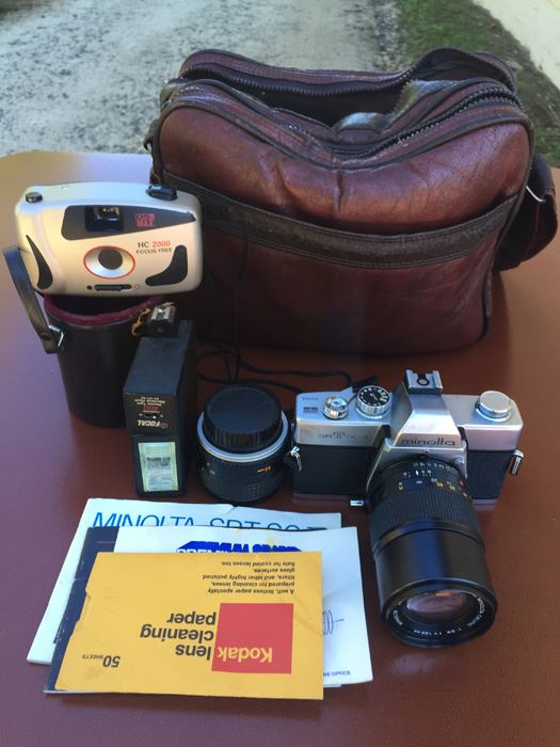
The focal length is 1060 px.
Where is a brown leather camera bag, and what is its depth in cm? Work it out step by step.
Pixel: (354, 196)
Edges: (153, 177), (553, 212)
Span in the image = sqrt((553 - 153)^2 + (212 - 177)^2) = 402 px
Real span: about 25.7 cm
Depth = focal length * real span / span in the image = 1060 * 25.7 / 402 = 67.8 cm
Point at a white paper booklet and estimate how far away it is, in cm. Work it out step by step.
Pixel: (146, 520)
Edges: (57, 579), (338, 513)
Span in the image = sqrt((338 - 57)^2 + (579 - 513)^2) = 289 px
Real span: about 17.2 cm
Depth = focal length * real span / span in the image = 1060 * 17.2 / 289 = 63.1 cm
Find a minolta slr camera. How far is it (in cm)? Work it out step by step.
Pixel: (414, 492)
Edges: (376, 385), (467, 639)
Span in the image = sqrt((467 - 376)^2 + (639 - 385)^2) = 270 px
Real span: about 15.1 cm
Depth = focal length * real span / span in the image = 1060 * 15.1 / 270 = 59.3 cm
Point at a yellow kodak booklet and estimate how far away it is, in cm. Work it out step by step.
Pixel: (198, 626)
Edges: (60, 641), (320, 618)
Span in the image = sqrt((320 - 60)^2 + (641 - 618)^2) = 261 px
Real span: about 13.9 cm
Depth = focal length * real span / span in the image = 1060 * 13.9 / 261 = 56.5 cm
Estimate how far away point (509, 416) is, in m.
0.60
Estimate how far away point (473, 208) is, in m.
0.67
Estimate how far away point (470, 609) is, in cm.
56.0
